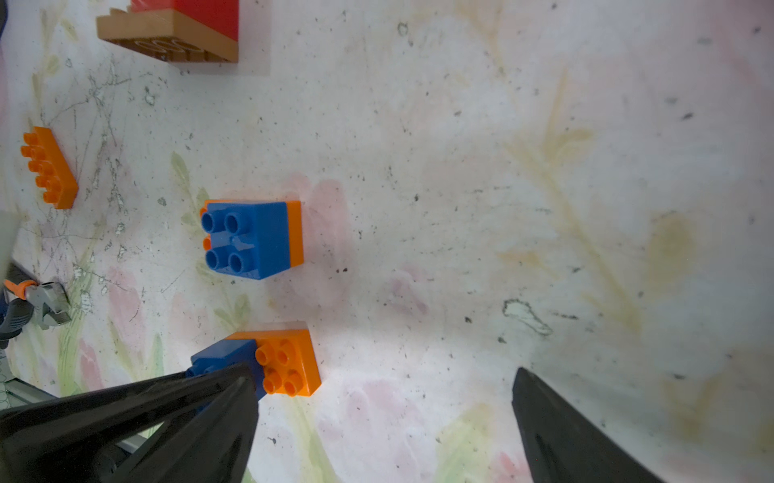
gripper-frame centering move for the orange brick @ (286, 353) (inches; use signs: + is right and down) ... -2.1, 1.1
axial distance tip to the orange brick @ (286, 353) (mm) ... 39
